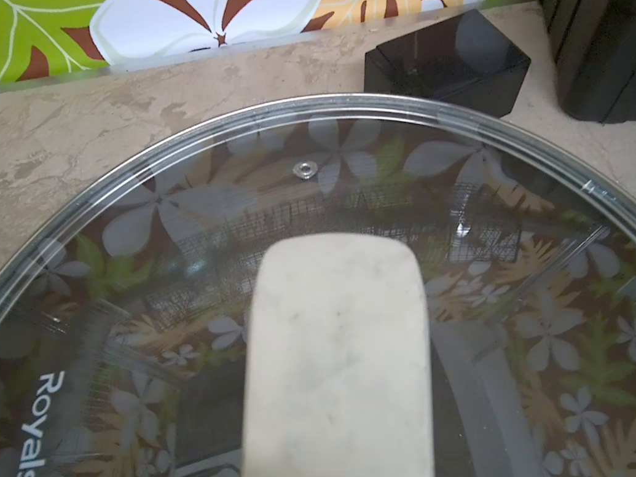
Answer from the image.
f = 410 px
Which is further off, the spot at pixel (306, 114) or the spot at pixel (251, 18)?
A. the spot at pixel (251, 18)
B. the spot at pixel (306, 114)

A

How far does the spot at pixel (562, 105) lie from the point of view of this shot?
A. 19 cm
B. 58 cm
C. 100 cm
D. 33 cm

D

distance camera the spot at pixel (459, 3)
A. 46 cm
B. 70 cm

A

